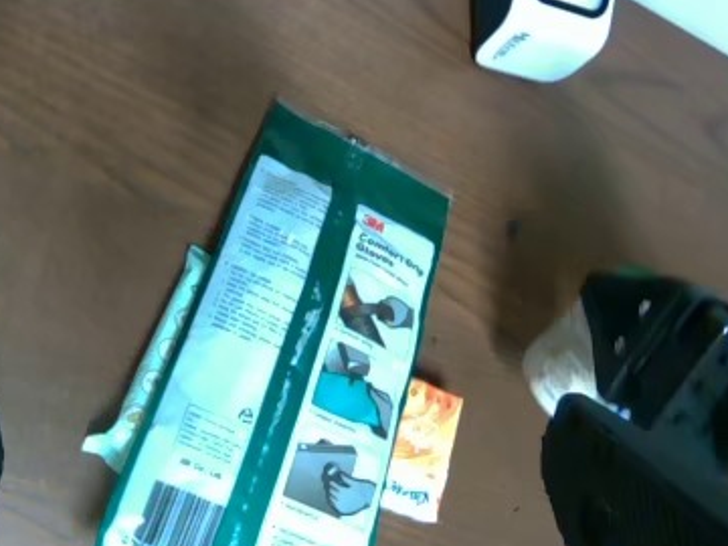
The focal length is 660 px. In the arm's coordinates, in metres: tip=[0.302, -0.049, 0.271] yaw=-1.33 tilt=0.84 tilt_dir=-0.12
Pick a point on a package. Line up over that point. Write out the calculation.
Package: at (251, 480)
Spot straight below the gripper: (64, 410)
Error right in the image ~ 0.088 m
Error up in the image ~ -0.032 m
Image right, in the arm's axes = (cos(yaw), sin(yaw)) = (cos(-1.33), sin(-1.33)) = (0.238, -0.971)
Image up, in the arm's axes = (-sin(yaw), cos(yaw)) = (0.971, 0.238)
Move = error right * image right + error up * image up = 0.088 * (0.238, -0.971) + (-0.032) * (0.971, 0.238) = (-0.010, -0.093) m
Target = tip + move = (0.302, -0.049) + (-0.010, -0.093) = (0.292, -0.142) m
Distance to move = sqrt((-0.010)**2 + (-0.093)**2) = 0.094 m
Lined up before the move (within 0.02 m)? 0.094 >= 0.02, so no
